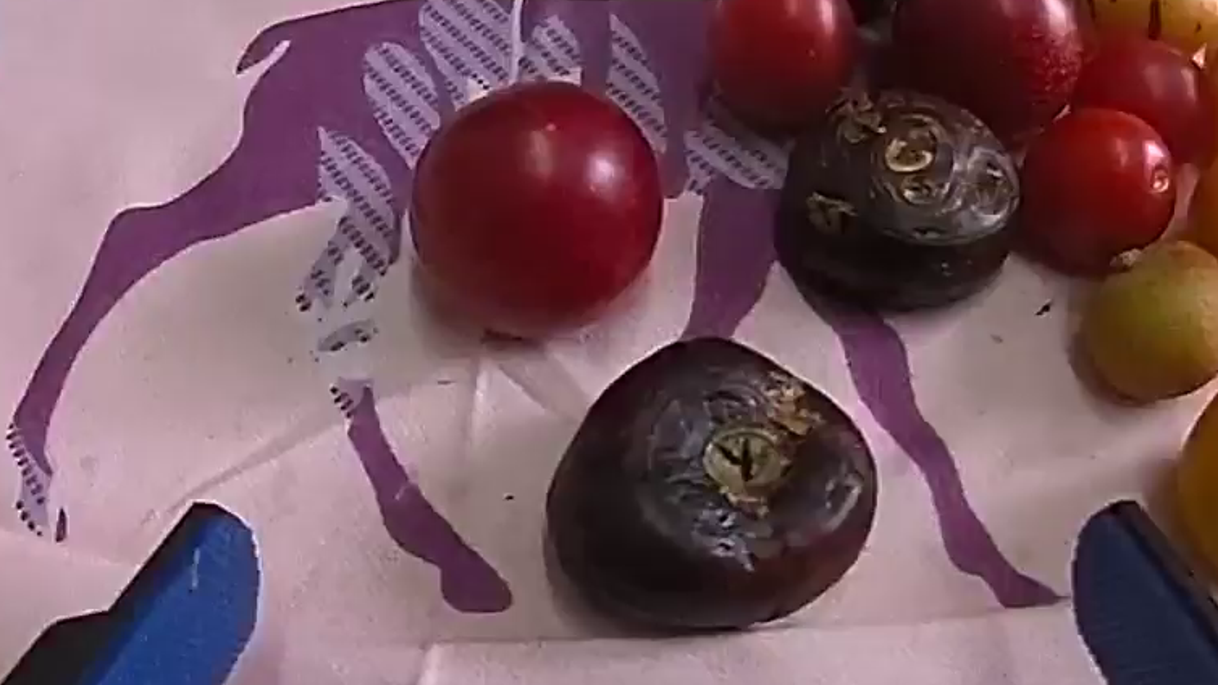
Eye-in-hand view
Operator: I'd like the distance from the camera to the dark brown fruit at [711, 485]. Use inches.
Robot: 5.2 in
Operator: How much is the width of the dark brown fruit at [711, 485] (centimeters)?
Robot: 4.3 cm
